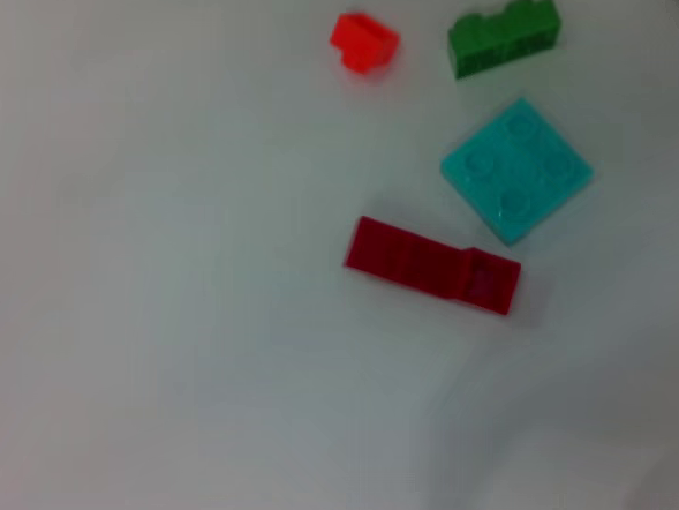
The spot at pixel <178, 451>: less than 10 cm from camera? no
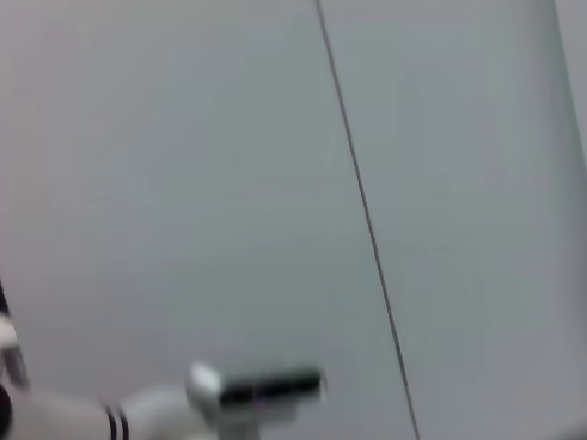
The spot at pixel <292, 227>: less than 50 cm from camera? no
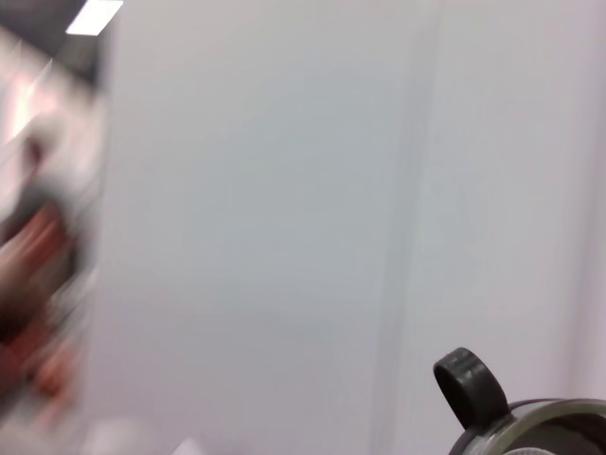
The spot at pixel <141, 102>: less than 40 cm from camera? no
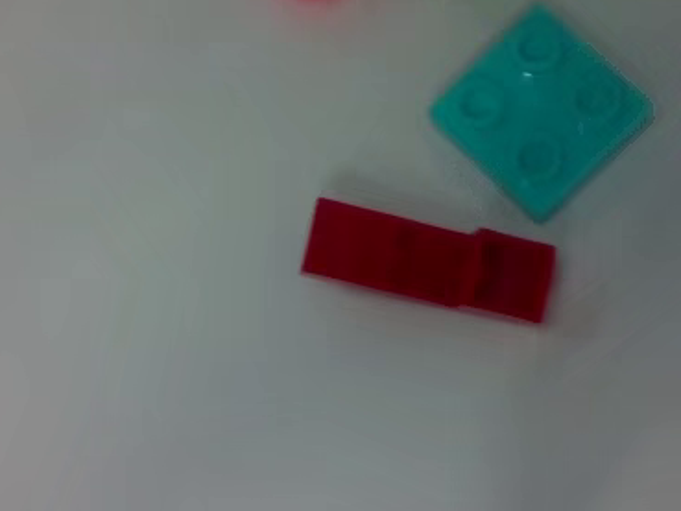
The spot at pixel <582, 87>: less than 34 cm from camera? yes
